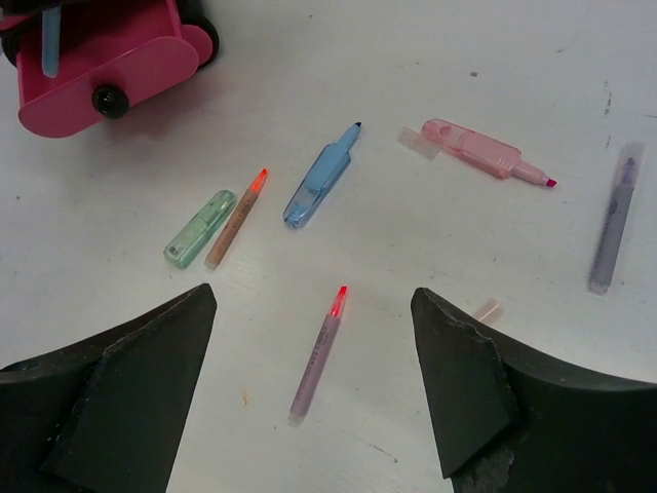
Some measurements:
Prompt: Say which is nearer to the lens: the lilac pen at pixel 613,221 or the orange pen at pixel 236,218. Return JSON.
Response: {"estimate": "lilac pen"}

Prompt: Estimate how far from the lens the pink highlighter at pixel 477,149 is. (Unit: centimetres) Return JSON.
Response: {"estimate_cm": 32.4}

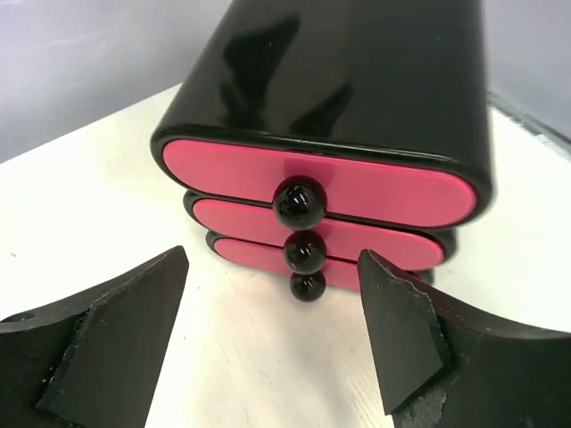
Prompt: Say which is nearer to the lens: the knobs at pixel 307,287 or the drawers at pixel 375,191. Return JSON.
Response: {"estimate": "drawers"}

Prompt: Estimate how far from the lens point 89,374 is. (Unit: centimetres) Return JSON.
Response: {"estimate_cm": 7.7}

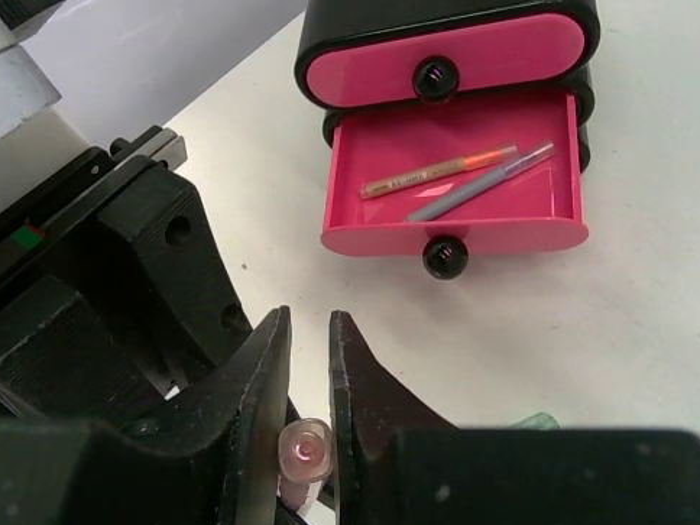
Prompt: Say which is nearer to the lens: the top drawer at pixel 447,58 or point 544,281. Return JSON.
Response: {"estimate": "top drawer at pixel 447,58"}

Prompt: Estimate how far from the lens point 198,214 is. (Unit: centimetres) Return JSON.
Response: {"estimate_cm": 13.6}

